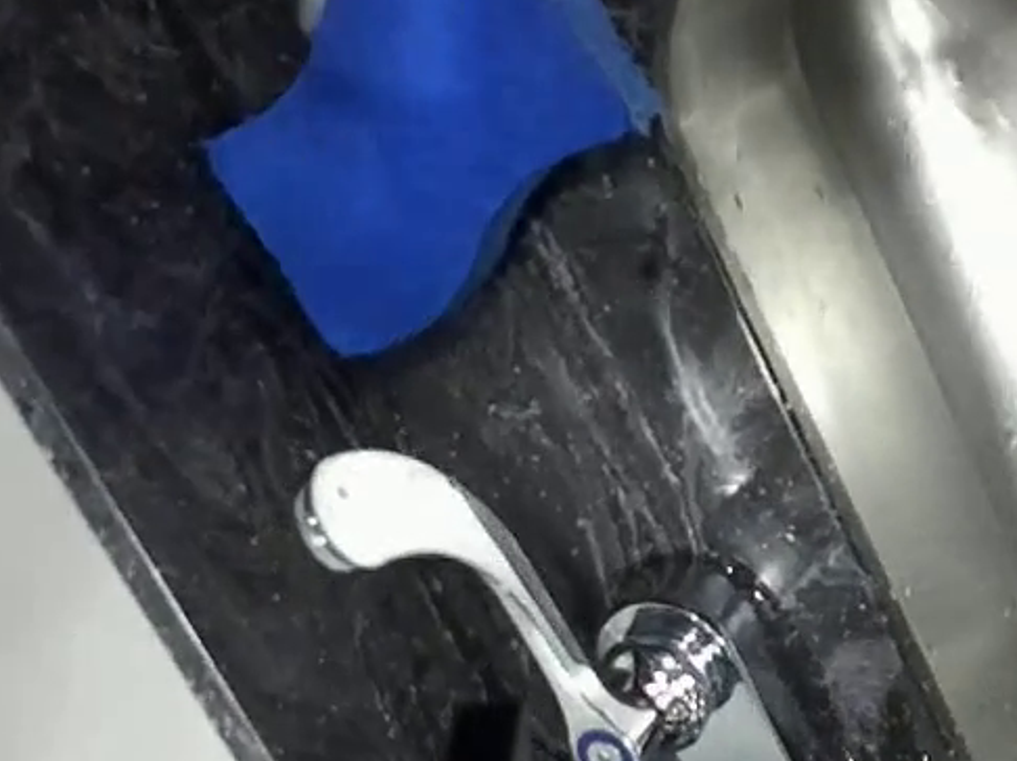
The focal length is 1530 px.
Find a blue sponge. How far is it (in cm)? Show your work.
Location: (473, 78)
Edge pixels: (324, 4), (516, 214)
Size in the image = √((516 - 324)² + (214 - 4)²) = 285 px
True size ≈ 6.8 cm
Distance from the camera = focal length × true size / size in the image = 1530 × 6.8 / 285 = 36.5 cm
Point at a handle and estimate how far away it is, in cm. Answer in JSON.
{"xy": [379, 506], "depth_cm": 34.6}
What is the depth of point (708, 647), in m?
0.419
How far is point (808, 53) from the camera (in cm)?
45.8
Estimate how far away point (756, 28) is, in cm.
42.8
